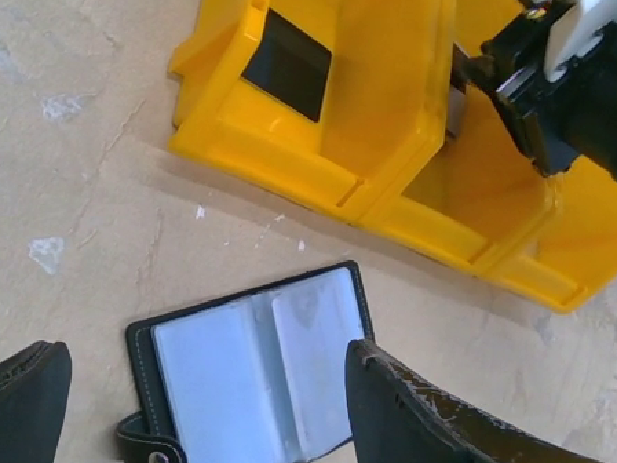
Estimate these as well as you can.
Operator: How far is it from the point at (97, 81) over to the point at (321, 392), in cm? Tell me briefly.
Robot: Roughly 20.1 centimetres.
Operator: how far apart the point at (149, 168) and the point at (320, 143)
Give it in cm. Tell me briefly.
Robot: Roughly 11.5 centimetres in a straight line.
Operator: Which has the larger distance to the camera, the point at (320, 143) or the point at (143, 313)? Answer in a sentence.
Robot: The point at (320, 143) is deeper.
